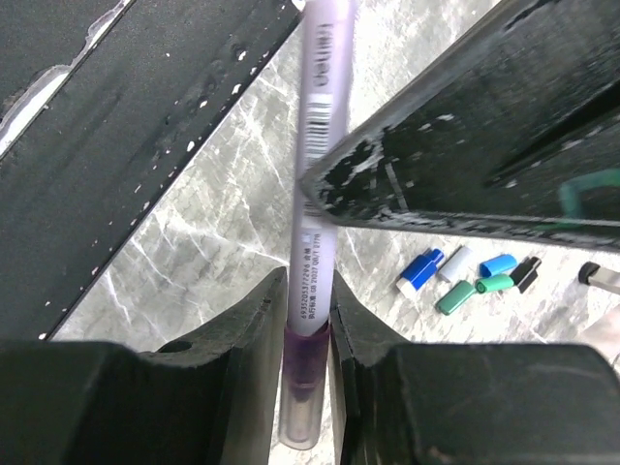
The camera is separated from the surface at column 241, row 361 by 0.079 m.
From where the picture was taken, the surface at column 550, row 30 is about 0.060 m away.
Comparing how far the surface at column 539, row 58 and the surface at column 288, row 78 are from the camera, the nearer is the surface at column 539, row 58.
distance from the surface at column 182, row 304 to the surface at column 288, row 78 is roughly 0.140 m
